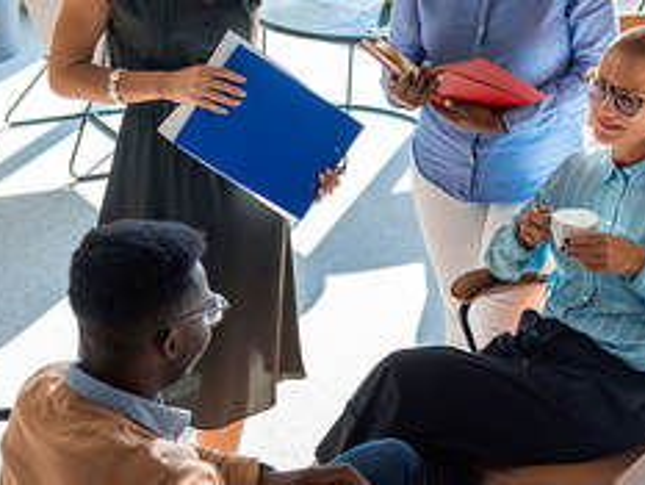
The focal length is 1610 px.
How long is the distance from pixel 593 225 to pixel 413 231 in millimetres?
2715

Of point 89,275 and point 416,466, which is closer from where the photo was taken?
point 89,275

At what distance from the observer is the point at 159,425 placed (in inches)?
82.1

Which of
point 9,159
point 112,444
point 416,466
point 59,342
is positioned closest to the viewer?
point 112,444

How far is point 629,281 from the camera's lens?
9.09ft

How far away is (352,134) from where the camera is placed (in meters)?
3.07

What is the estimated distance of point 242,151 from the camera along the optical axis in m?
2.94

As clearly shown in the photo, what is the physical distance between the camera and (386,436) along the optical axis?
278 cm

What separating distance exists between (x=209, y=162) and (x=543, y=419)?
2.46ft

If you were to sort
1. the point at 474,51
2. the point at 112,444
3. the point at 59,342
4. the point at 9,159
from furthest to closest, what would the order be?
the point at 9,159, the point at 59,342, the point at 474,51, the point at 112,444

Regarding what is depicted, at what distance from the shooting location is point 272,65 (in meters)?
2.94

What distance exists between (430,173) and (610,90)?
686mm

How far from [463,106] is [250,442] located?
1.09m

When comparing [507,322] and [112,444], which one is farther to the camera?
[507,322]

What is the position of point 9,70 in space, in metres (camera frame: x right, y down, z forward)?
(-1.34, -0.74, 7.10)

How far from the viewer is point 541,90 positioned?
3270 mm

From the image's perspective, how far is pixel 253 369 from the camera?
10.6ft

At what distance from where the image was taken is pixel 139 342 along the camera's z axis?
2.03 meters

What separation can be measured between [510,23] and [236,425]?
99cm

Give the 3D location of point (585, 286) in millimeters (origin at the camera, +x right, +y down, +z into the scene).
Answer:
(471, 80, 2862)

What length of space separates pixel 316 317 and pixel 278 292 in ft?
4.73

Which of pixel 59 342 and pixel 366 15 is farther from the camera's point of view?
pixel 366 15

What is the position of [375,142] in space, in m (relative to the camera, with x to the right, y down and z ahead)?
(0.20, -0.39, 6.23)
